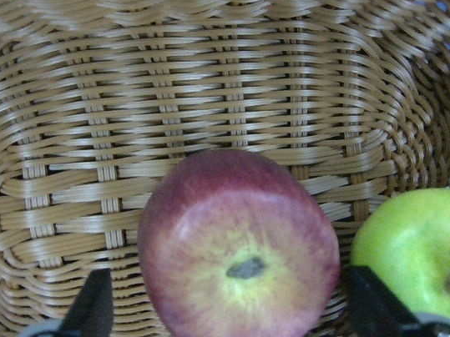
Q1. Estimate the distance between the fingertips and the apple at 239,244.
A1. 3.9 cm

